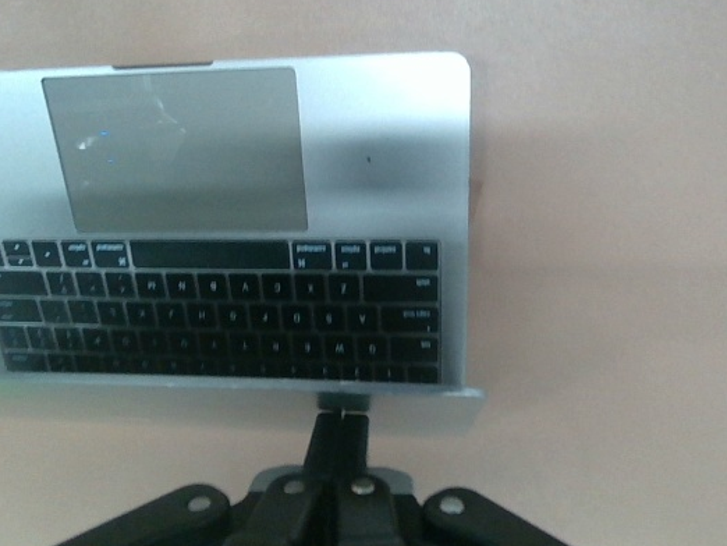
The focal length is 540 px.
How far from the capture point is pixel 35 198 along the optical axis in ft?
0.993

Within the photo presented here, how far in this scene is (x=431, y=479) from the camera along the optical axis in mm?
343

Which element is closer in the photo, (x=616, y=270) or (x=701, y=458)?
(x=616, y=270)

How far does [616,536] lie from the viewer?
34.0cm

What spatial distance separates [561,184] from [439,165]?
0.208 feet

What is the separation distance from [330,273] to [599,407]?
0.568 feet

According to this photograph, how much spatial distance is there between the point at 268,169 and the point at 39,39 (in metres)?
0.138

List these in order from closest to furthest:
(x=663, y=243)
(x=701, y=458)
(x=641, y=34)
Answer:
(x=641, y=34)
(x=663, y=243)
(x=701, y=458)

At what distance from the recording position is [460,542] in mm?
102

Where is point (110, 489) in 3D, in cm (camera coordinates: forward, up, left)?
(38.2, -15.0, 17.4)

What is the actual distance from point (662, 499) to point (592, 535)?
49 mm

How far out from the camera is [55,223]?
0.307m

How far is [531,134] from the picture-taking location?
261 mm

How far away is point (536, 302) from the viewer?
291mm

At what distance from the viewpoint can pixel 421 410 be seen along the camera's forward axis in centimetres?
25.0

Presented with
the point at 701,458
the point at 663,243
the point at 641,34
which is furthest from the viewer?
the point at 701,458

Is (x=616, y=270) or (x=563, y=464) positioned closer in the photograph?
(x=616, y=270)

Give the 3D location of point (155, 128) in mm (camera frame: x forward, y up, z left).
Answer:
(278, 75, 107)

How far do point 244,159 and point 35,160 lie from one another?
0.390 ft

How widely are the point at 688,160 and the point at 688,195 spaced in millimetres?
18

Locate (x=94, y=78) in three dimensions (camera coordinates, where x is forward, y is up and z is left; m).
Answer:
(0.274, 0.099, 0.137)

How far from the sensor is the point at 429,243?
27.9cm

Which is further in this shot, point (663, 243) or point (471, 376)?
point (471, 376)
